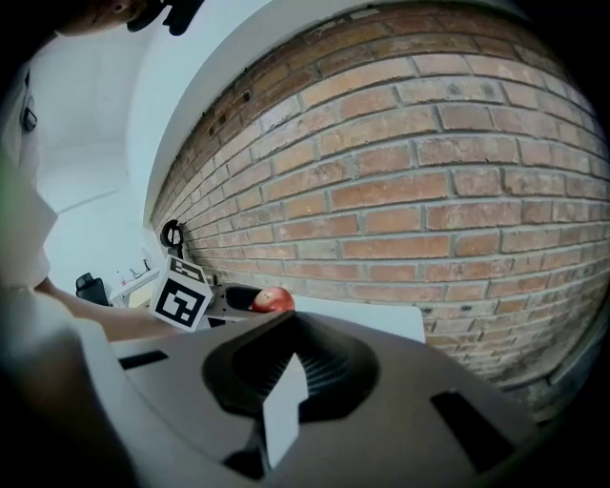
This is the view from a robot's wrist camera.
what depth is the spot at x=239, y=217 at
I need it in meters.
0.454
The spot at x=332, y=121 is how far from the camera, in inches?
9.1
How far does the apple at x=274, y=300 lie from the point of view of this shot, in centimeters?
23.8
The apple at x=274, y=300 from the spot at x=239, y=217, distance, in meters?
0.327
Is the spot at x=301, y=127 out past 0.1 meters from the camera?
Yep
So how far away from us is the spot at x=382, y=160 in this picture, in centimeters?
22.0
